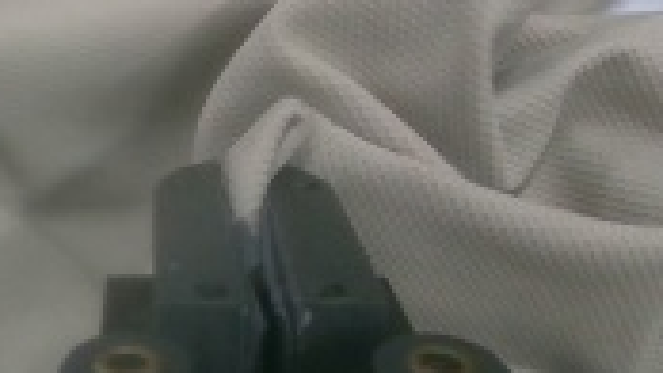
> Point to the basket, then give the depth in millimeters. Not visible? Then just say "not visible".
not visible
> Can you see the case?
no
